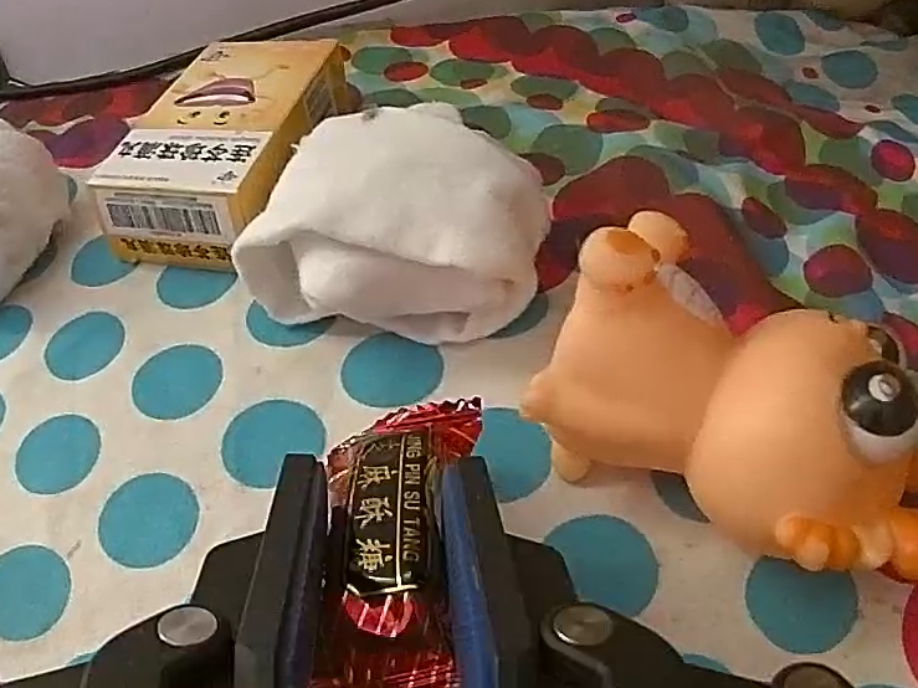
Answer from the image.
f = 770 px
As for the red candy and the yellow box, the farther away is the yellow box.
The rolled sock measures 6.4 cm across.
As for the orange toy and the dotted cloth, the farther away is the dotted cloth.
